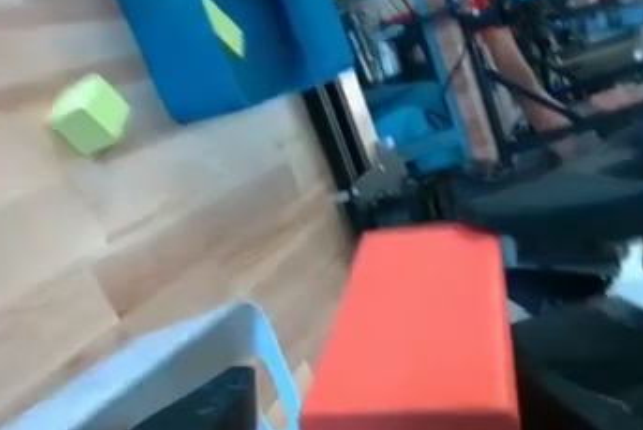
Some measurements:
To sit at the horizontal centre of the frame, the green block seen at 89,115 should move right.
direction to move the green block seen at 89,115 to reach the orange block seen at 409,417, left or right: right
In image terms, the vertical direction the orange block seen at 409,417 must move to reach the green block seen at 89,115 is up.
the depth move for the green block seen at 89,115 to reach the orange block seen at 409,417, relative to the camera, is closer
